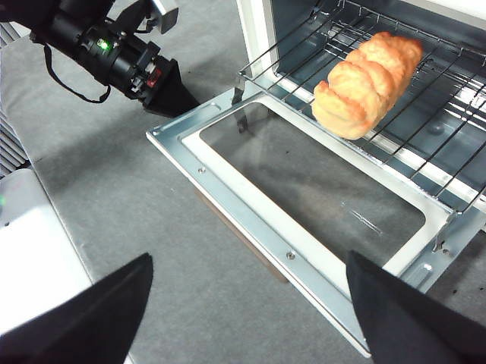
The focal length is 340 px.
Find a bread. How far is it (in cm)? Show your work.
Position in the image: (367, 83)
Endpoints: (345, 59), (393, 105)
Apparent size = sqrt((393 - 345)^2 + (105 - 59)^2) = 66 px
Actual size ≈ 5.7 cm
Depth = focal length * actual size / apparent size = 340 * 5.7 / 66 = 29.4 cm
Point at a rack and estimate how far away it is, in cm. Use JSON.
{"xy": [430, 138], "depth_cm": 35.3}
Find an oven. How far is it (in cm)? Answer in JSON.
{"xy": [309, 195], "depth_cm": 36.9}
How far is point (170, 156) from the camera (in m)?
0.339
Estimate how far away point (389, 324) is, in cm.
9.0
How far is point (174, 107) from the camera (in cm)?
40.9
